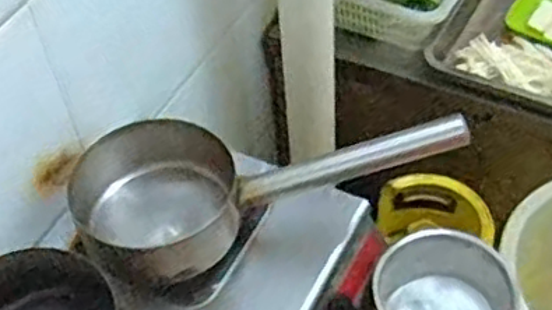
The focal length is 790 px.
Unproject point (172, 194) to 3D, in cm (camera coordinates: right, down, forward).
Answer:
(-11.6, 4.5, 87.9)

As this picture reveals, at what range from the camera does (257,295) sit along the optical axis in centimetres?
85.2

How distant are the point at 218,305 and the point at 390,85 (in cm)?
50.8

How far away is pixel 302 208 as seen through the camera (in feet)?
2.938

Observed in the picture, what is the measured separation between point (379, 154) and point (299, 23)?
0.339 meters

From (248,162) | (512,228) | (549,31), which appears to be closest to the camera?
(248,162)

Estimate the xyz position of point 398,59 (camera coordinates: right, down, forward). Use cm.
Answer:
(18.5, -14.4, 118.9)

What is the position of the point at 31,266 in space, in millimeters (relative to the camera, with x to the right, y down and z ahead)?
(-240, 109, 764)

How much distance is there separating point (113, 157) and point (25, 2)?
0.187 m

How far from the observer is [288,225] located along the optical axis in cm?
88.8

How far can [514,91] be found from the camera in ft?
3.602

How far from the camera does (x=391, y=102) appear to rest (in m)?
1.206

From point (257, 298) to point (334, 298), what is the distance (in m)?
0.093

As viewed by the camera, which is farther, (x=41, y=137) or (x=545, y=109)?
(x=545, y=109)

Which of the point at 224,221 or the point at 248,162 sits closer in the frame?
the point at 224,221

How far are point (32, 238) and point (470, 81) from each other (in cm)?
63.8

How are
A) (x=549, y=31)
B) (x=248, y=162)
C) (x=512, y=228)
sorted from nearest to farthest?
(x=248, y=162) → (x=512, y=228) → (x=549, y=31)

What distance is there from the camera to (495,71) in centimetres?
114.2

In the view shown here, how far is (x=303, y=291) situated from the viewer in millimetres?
870

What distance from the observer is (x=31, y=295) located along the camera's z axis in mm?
767

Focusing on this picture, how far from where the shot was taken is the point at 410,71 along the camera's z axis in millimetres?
1183

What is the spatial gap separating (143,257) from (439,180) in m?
0.541

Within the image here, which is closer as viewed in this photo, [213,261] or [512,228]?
[213,261]
